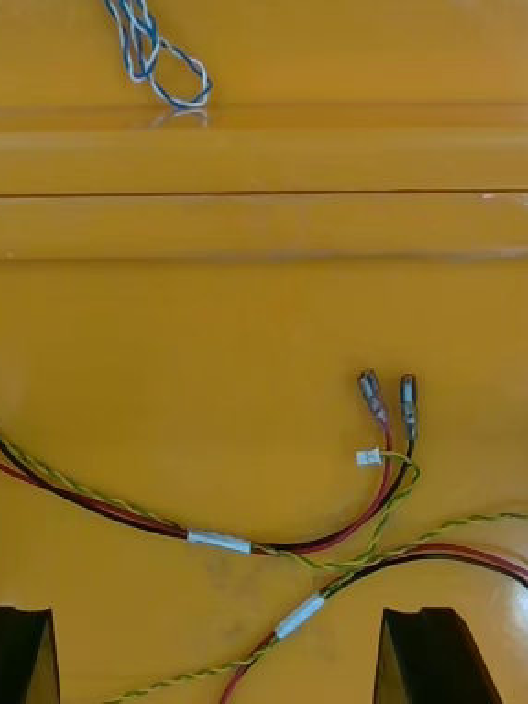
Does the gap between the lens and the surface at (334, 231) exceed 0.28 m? no
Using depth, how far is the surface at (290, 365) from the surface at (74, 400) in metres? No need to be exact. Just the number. 0.08
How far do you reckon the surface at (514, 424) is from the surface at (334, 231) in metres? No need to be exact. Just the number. 0.12
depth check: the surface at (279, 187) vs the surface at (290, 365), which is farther surface at (290, 365)
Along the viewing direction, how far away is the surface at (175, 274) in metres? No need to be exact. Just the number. 0.24
